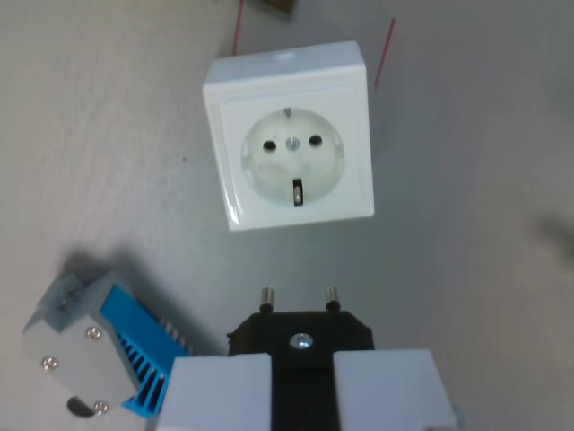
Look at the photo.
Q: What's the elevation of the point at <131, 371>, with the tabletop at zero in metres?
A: 0.037
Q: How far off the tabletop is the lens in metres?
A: 0.242
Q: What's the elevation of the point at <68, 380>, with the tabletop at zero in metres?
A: 0.040
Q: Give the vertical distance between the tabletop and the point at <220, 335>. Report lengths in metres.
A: 0.000
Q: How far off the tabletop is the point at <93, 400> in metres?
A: 0.039
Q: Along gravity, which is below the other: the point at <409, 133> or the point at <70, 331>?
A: point at <409, 133>
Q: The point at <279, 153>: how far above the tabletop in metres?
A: 0.037
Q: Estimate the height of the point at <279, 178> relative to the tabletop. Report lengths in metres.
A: 0.042
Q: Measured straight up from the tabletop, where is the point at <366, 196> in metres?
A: 0.048
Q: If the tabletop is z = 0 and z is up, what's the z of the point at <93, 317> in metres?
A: 0.039
